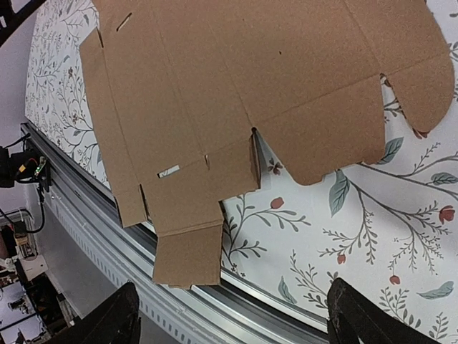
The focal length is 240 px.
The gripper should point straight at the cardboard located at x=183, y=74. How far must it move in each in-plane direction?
Needs 3.9cm left and 8.0cm up to point at the cardboard.
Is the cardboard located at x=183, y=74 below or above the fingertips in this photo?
The cardboard located at x=183, y=74 appears above the fingertips in the photo.
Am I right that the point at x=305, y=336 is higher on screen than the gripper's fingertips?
No.
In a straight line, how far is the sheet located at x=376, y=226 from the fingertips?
10.2cm, roughly.
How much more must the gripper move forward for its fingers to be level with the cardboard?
14.2cm in the pointing direction.
